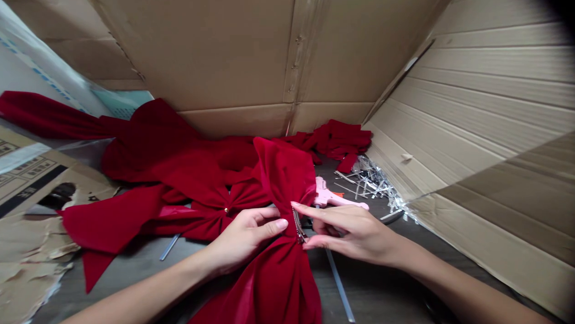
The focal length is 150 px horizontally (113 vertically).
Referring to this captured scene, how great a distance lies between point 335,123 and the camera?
509 millimetres

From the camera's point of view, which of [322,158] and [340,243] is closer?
[340,243]

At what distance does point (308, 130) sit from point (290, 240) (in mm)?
468

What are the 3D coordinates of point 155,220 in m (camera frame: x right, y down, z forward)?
(-0.217, 0.128, 0.208)

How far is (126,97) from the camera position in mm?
301

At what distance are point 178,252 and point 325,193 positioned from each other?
0.307 m

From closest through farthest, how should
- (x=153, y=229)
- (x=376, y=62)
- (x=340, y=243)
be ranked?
(x=340, y=243) < (x=153, y=229) < (x=376, y=62)

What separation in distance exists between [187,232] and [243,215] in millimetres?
123

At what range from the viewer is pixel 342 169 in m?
0.448

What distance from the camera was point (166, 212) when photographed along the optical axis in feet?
0.738

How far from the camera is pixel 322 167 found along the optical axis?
0.455 metres

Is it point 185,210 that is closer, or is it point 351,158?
point 185,210

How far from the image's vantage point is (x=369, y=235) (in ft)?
0.540

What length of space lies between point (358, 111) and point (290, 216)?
0.494 m

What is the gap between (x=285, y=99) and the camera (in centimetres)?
42.1

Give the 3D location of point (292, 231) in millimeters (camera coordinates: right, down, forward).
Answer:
(6, 121, 195)

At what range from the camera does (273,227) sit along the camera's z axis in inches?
7.59

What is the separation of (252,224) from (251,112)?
1.202ft

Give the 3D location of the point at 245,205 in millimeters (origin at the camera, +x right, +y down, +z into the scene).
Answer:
(-83, 114, 278)

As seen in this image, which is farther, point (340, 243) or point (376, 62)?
point (376, 62)

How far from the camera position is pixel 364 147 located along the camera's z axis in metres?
0.487

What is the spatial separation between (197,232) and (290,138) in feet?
1.402

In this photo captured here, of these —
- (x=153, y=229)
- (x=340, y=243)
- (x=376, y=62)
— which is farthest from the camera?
(x=376, y=62)
